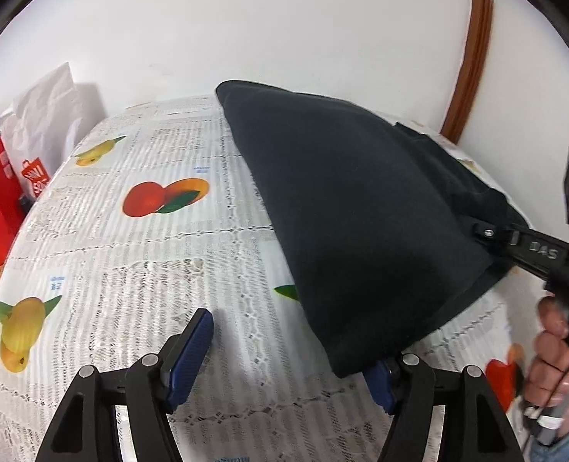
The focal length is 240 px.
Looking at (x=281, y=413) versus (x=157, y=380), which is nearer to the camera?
(x=157, y=380)

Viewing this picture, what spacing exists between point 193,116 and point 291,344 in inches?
14.16

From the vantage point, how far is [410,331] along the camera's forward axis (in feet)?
0.251

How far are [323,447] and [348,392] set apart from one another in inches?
1.28

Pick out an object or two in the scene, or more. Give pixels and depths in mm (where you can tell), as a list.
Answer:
- wall (284, 34)
- black garment (361, 215)
- counter (138, 261): 137 mm

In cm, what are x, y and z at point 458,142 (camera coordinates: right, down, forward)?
(57.5, -30.8, 59.2)

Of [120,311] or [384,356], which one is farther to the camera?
[120,311]

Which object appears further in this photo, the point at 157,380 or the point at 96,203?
the point at 96,203

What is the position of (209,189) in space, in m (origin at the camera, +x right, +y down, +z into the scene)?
(-0.066, -0.037, 0.200)

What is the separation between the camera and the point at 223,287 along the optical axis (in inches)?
5.25

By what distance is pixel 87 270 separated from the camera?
124mm

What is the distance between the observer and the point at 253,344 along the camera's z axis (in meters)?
0.110

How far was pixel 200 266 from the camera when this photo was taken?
0.465 feet

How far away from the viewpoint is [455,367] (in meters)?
0.105

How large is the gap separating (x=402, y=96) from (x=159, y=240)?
0.672 m

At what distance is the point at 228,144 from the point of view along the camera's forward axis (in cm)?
26.8

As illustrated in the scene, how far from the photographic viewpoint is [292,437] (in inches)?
3.07

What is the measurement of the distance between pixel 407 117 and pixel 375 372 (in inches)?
28.03
